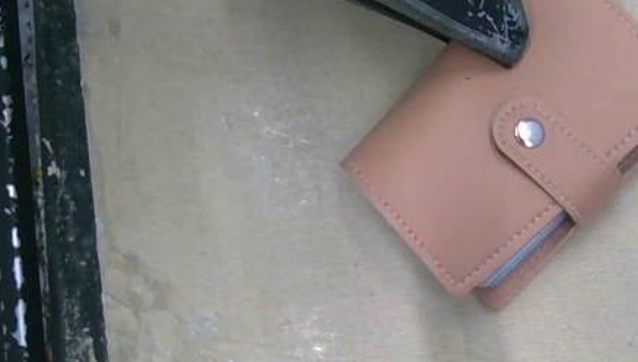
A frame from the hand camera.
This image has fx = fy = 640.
1. Which one is deeper in the image, the surface at [527, 190] or the surface at [8, 78]?
surface at [8, 78]
2. Tell me how far into the scene the surface at [101, 241] sits, measured from the camera. Measure in meters.
0.282
3. The surface at [51, 145] is how far from the camera (meters)?
0.298
4. How far does the camera sit from the surface at [396, 82] (meters)?
0.249
